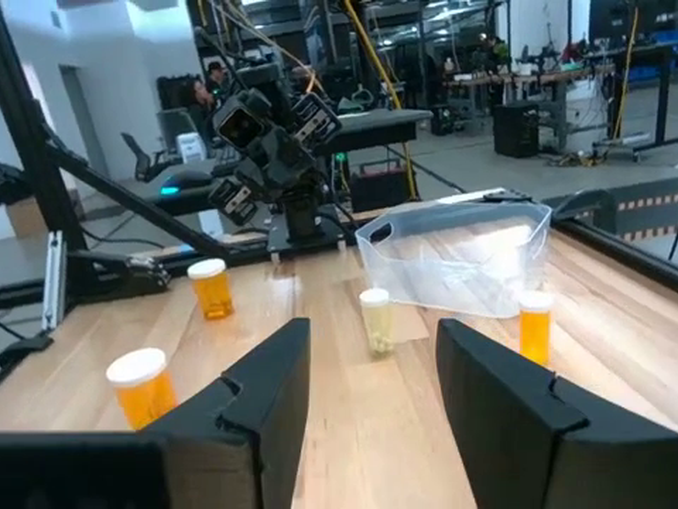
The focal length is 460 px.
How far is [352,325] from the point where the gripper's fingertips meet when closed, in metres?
0.399

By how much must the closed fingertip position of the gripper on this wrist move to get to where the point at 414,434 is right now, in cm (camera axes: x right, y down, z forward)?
(4.6, 11.6, 23.1)

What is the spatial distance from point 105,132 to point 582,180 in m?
4.751

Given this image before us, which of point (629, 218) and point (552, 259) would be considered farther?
point (629, 218)

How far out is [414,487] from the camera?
11.70 inches

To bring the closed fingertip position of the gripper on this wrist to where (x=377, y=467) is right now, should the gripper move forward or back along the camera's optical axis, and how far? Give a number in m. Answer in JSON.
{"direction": "forward", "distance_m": 0.209}

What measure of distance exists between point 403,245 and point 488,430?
0.630 m

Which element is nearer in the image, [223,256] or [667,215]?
[223,256]

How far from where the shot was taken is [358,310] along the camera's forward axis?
538mm

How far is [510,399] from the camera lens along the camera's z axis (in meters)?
0.071

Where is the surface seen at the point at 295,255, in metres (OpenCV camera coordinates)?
(-0.070, 0.001, 0.741)

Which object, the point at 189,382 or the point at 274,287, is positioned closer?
the point at 189,382

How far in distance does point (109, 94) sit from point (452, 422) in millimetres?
5687

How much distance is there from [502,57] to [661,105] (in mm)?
1517

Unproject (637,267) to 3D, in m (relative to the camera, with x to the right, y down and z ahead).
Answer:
(0.338, 0.015, 0.514)

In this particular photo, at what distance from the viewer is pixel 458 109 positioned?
16.395 feet

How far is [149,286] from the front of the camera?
2.253 feet

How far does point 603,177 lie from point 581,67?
0.987 meters

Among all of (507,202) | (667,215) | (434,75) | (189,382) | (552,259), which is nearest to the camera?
(189,382)

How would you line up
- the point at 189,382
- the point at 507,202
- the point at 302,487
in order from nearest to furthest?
1. the point at 302,487
2. the point at 189,382
3. the point at 507,202

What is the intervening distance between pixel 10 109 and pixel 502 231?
0.722 meters

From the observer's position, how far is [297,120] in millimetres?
551

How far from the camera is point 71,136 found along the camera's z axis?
4637 mm

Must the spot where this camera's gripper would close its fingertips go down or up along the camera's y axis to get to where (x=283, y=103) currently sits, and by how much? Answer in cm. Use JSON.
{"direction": "up", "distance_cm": 20.7}

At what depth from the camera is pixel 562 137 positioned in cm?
391.0

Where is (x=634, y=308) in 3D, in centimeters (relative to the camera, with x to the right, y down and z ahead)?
(29.1, 5.4, 44.6)

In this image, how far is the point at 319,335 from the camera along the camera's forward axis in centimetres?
49.5
